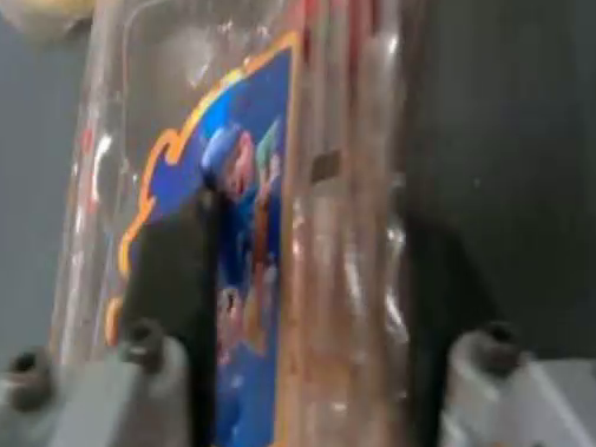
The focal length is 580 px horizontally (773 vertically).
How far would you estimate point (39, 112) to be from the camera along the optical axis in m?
0.24

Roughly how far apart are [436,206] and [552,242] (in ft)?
0.09

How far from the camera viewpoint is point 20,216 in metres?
0.23

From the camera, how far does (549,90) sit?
0.14 metres

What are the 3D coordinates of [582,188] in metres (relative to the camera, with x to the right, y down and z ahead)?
(0.059, -0.006, 0.127)

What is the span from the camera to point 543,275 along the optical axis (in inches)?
5.00

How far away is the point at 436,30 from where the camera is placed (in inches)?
5.97

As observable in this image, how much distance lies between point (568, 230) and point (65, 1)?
0.18m

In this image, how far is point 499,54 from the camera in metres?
0.14

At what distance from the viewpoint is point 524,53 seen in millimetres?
139

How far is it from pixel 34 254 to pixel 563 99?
0.627ft

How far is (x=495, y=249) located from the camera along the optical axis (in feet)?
0.44

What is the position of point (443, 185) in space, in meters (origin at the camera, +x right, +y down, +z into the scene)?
(0.034, -0.007, 0.143)

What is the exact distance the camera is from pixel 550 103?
0.441ft

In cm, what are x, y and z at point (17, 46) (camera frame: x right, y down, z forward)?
(-13.7, -6.5, 26.5)
